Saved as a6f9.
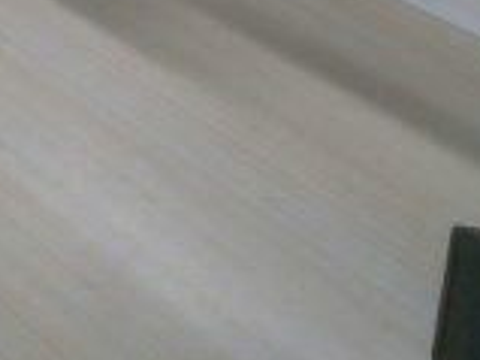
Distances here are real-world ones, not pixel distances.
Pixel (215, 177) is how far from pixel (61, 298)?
Around 46 millimeters

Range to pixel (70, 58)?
Around 172 millimeters

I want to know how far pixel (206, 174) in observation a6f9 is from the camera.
Around 157 millimeters

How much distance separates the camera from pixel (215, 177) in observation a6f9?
Around 157 millimeters

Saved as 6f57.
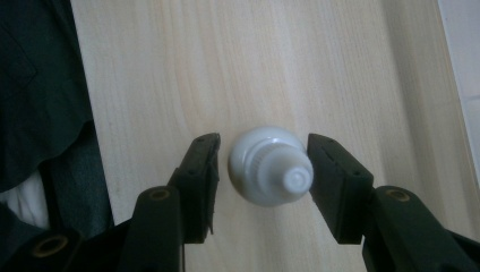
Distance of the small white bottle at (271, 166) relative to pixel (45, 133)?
Around 177 millimeters

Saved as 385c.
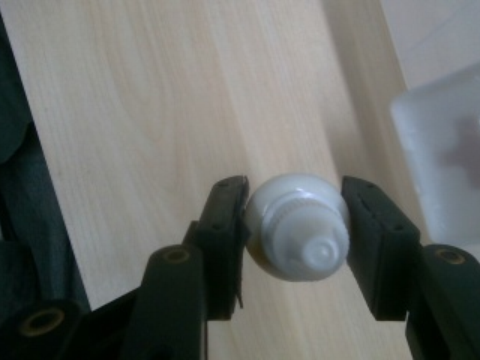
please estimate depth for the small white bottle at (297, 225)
Around 78 millimeters

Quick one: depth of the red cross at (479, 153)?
Around 121 millimeters

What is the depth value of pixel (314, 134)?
Around 189 millimeters

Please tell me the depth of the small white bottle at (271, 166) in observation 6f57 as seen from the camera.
Around 81 millimeters

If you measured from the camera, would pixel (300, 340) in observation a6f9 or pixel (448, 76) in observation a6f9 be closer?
Pixel (300, 340) in observation a6f9

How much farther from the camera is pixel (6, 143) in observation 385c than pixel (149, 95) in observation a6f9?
67 millimeters

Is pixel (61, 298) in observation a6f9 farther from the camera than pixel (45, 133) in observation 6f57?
No

